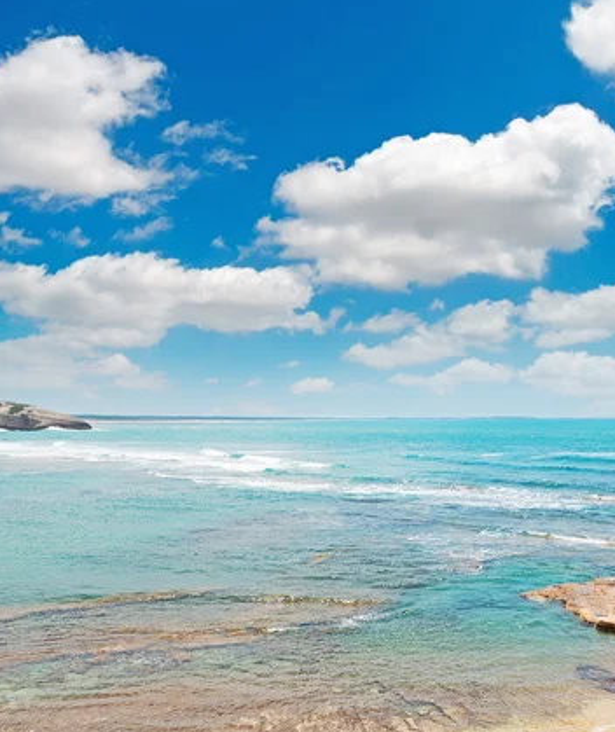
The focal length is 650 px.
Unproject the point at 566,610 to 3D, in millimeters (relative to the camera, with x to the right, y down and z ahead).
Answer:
(7693, 7286, 19327)

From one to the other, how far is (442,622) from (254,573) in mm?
7478

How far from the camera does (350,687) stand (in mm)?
13415

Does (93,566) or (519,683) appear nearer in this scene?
(519,683)

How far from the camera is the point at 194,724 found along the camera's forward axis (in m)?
11.9

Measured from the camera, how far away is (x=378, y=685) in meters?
13.5

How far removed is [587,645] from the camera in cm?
1656

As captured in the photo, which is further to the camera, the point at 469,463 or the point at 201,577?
the point at 469,463

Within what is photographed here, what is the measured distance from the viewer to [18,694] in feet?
42.8

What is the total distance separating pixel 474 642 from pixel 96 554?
50.7ft

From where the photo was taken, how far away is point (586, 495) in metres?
45.9

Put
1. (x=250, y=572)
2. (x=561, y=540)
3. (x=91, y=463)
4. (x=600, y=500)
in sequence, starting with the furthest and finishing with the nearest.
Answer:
(x=91, y=463) > (x=600, y=500) > (x=561, y=540) > (x=250, y=572)

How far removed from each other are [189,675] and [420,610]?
7.58 meters

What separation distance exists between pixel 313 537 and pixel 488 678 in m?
16.2

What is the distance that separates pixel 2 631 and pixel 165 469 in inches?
1868

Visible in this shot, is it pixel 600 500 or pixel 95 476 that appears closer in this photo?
pixel 600 500

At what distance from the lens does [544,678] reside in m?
14.2

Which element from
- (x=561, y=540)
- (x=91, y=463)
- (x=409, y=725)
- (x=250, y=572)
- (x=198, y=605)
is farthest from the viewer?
(x=91, y=463)

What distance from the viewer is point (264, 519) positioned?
1346 inches

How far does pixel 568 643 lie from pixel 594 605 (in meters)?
3.42

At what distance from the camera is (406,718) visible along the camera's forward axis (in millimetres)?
12051

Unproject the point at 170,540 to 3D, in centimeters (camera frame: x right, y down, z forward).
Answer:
(-596, 766, 2851)

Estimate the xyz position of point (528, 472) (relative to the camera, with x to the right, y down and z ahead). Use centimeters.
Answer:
(2119, 1034, 6222)
